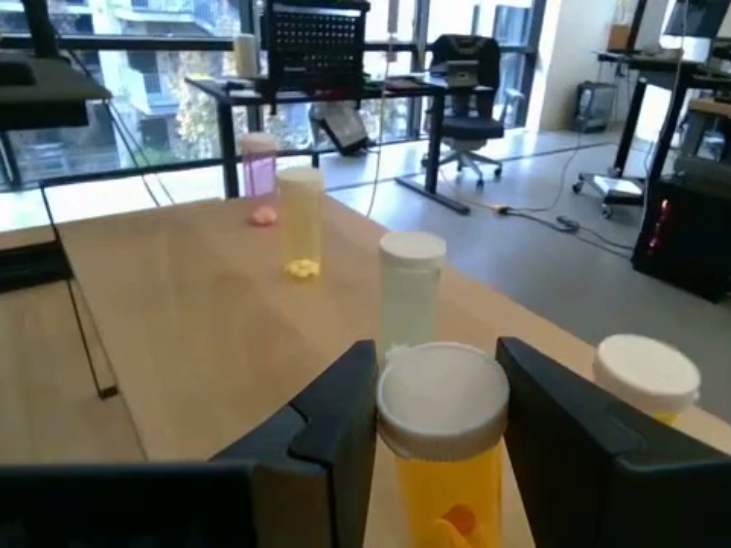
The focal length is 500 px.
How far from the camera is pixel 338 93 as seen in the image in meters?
2.306

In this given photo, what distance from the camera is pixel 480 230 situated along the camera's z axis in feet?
9.397

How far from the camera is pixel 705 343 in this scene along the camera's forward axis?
1.916 meters

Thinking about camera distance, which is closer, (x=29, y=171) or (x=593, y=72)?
(x=29, y=171)

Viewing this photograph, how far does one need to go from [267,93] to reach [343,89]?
0.361 m

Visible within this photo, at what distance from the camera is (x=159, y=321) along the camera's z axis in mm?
246

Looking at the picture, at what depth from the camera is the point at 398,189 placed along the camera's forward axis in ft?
11.274

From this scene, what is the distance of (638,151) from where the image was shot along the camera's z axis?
11.576 ft

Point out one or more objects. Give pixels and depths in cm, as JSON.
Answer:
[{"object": "yellow bottle", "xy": [300, 221], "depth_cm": 27.1}, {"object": "orange bottle", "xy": [442, 442], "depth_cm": 8.3}, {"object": "green bottle", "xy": [410, 297], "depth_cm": 19.2}, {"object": "pink bottle", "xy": [259, 180], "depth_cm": 34.8}]

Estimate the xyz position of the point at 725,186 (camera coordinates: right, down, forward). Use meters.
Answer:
(1.685, -0.410, 2.193)

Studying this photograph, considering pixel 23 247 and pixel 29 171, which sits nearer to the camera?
pixel 23 247

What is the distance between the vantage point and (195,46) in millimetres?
3324

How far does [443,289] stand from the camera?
11.15 inches

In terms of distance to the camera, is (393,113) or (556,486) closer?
(556,486)

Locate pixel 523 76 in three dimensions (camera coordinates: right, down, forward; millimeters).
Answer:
(1555, -1941, 4760)

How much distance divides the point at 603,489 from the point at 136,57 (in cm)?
375.5

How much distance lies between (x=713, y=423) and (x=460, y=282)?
0.468ft

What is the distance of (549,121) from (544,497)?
5498 mm
